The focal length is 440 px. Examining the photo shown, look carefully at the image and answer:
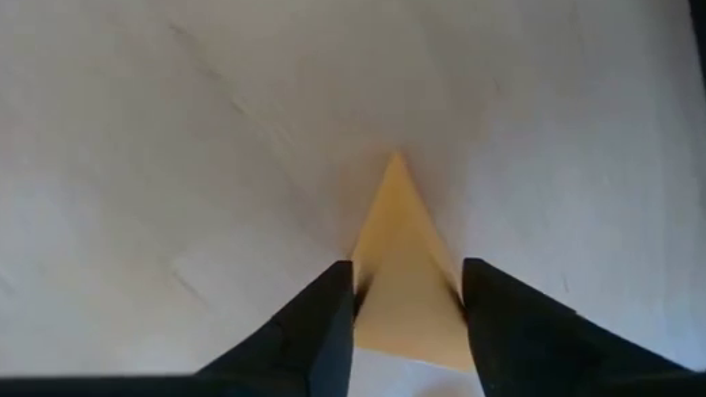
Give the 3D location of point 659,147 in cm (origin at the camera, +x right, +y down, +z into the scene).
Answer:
(7.7, -1.3, 10.7)

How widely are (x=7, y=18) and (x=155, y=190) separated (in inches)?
1.84

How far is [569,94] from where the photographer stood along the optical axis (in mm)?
101

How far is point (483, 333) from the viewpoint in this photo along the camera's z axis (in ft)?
0.29

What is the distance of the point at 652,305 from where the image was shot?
0.432 feet

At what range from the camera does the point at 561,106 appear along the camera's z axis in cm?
10.3

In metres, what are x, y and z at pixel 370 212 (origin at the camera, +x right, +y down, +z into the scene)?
(0.005, 0.004, 0.118)

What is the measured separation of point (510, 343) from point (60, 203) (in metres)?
0.12

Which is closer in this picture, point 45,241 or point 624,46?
point 624,46

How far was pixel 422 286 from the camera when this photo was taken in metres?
0.13

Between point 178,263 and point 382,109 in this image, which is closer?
point 382,109

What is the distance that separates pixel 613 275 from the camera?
126 mm

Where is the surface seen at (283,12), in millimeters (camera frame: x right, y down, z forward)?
(-15, -39, 93)

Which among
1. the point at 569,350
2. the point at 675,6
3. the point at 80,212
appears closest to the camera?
the point at 569,350

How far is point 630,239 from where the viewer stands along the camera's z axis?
0.12m

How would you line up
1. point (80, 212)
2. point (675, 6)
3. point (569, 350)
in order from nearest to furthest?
point (569, 350) → point (675, 6) → point (80, 212)

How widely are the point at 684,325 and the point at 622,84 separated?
0.09 m

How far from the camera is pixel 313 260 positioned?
124 mm

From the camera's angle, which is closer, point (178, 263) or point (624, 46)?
point (624, 46)

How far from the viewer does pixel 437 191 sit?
0.11m

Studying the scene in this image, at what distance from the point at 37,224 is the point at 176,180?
0.04m
